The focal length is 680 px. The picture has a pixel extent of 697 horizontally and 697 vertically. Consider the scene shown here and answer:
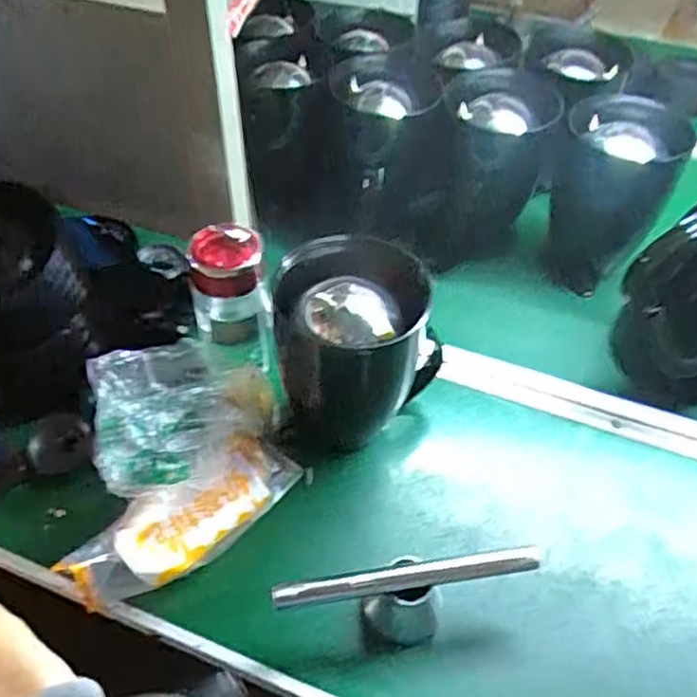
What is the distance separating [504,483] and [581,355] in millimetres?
220

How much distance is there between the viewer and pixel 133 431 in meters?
0.523

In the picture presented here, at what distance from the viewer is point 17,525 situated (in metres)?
0.603

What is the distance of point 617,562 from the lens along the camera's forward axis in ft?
1.989

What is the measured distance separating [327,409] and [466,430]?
0.501ft

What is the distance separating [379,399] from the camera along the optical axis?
23.47 inches

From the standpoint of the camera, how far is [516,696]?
544 millimetres

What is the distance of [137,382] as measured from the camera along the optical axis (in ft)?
1.868

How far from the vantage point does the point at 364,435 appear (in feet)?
2.092

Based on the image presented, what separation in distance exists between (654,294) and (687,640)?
0.309m

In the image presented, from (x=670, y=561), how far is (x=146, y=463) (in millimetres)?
450

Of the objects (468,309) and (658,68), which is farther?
(658,68)

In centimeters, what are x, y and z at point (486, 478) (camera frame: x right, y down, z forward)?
(13.1, 12.3, 65.5)

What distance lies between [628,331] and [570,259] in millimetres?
194

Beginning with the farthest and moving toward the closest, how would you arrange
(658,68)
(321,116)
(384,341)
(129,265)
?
(658,68) → (321,116) → (129,265) → (384,341)

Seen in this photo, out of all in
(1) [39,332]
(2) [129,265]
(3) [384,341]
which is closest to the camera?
(3) [384,341]

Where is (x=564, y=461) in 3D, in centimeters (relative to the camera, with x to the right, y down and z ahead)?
(21.1, 11.0, 67.5)

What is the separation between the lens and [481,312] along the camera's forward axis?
819mm

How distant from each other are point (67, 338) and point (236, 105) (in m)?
0.290

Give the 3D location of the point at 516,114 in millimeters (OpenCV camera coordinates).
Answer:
(195, -272, 783)

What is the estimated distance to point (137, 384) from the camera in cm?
56.7

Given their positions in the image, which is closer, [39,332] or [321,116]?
[39,332]

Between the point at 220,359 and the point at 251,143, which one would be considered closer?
the point at 220,359
